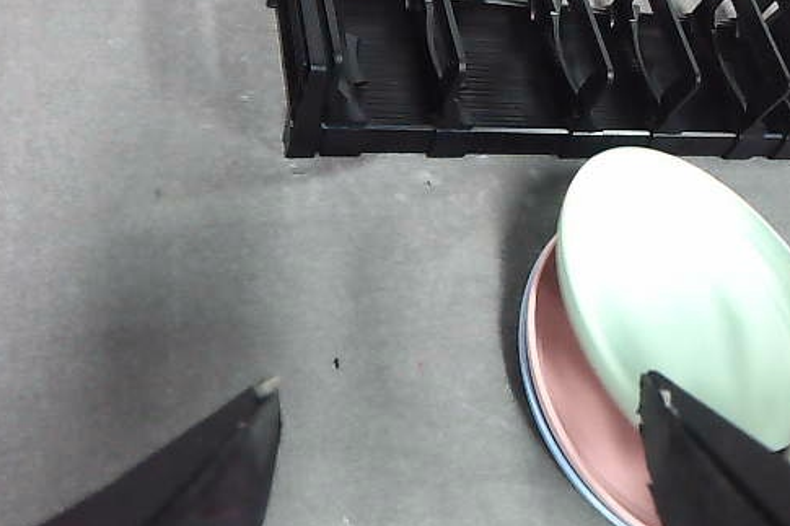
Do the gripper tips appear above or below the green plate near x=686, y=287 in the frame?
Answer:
below
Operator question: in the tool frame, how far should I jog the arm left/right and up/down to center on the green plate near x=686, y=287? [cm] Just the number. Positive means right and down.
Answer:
(+12.3, +10.7)
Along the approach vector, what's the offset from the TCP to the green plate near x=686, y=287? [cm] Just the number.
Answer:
26.5
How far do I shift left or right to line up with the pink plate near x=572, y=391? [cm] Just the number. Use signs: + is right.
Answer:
+5.7
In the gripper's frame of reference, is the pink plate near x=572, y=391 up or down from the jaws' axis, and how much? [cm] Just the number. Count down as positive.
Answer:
+15.0
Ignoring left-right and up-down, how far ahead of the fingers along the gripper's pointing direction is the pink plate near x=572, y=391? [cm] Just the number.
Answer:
22.9
